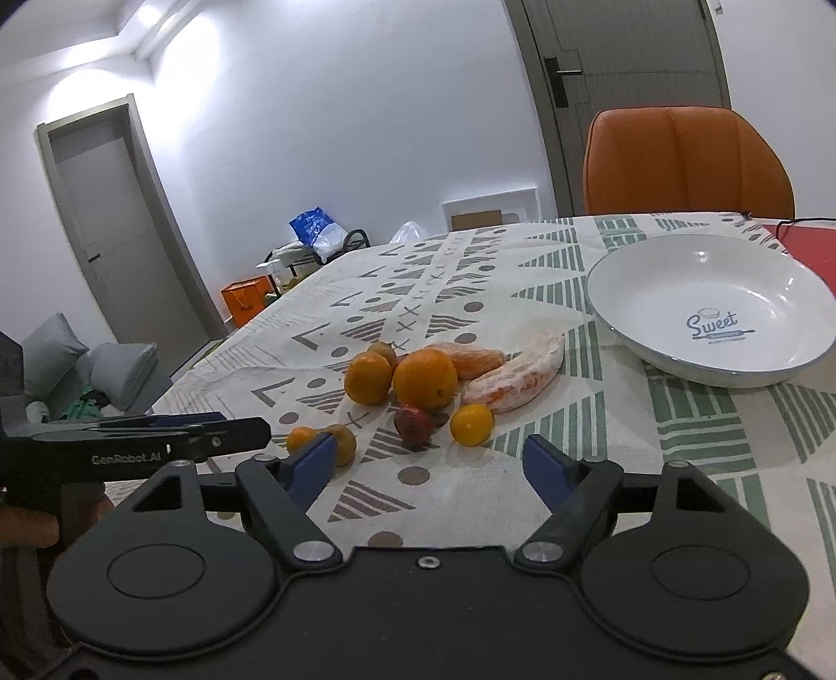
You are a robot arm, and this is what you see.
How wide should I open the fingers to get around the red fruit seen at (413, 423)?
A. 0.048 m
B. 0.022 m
B
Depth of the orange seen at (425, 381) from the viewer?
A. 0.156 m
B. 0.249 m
B
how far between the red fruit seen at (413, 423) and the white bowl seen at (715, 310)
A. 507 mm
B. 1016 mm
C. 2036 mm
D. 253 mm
D
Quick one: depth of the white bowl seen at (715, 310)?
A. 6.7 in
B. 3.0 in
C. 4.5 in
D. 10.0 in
D
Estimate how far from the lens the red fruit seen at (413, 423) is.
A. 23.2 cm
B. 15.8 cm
A
